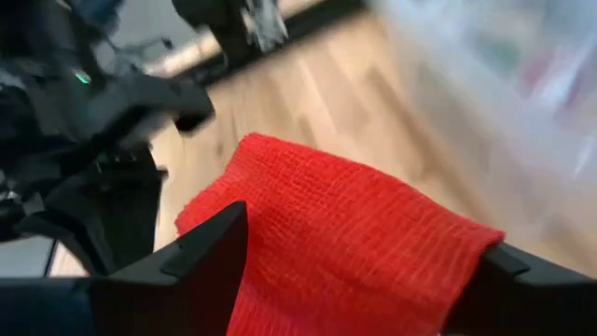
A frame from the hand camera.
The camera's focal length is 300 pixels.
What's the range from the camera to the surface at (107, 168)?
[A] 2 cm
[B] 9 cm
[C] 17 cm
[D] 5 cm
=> C
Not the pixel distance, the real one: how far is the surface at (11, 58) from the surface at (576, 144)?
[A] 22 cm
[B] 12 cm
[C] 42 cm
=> C
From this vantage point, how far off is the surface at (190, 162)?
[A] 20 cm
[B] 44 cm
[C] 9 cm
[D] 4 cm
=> B
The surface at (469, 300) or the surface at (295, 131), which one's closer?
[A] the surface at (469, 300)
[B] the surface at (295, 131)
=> A
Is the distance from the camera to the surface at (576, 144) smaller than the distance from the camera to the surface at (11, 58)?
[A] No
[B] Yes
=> A
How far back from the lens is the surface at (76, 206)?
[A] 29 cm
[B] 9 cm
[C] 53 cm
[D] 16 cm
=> D
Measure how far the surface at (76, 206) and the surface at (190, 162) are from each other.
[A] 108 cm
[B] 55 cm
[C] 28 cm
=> C
